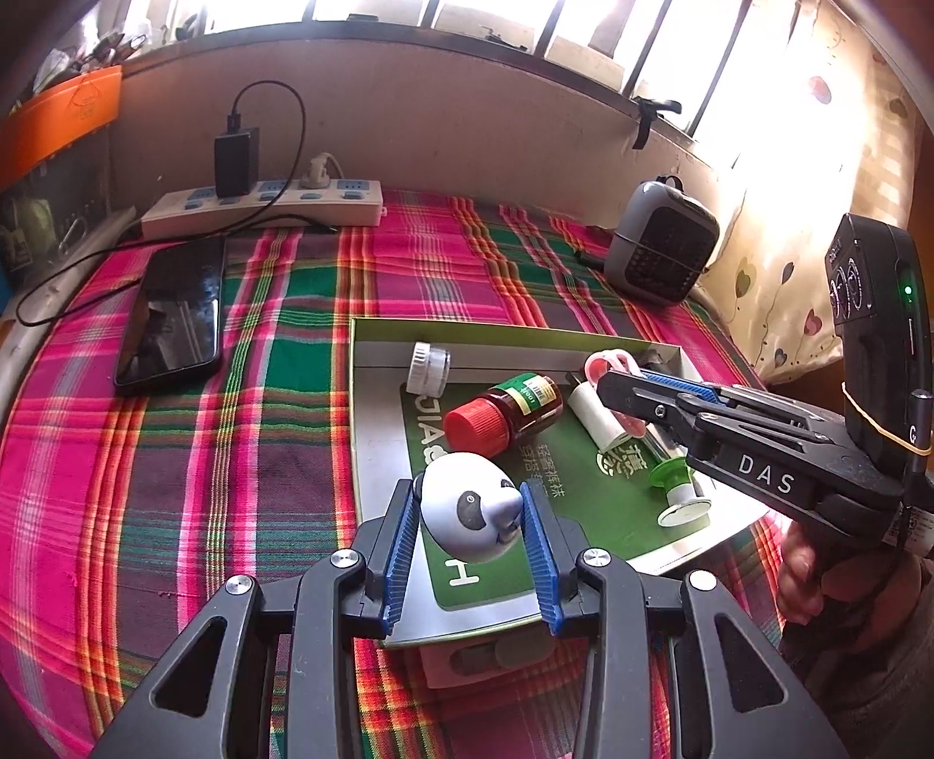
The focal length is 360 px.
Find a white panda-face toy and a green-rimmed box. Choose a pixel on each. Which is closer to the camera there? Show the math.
White panda-face toy: at (471, 507), depth: about 10.6 cm
Green-rimmed box: at (455, 599), depth: about 12.9 cm
Depths: 10.6 < 12.9
Answer: white panda-face toy
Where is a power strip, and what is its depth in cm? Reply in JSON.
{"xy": [348, 201], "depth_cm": 28.4}
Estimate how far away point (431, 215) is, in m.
0.360
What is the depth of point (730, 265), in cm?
48.4
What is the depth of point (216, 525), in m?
0.121
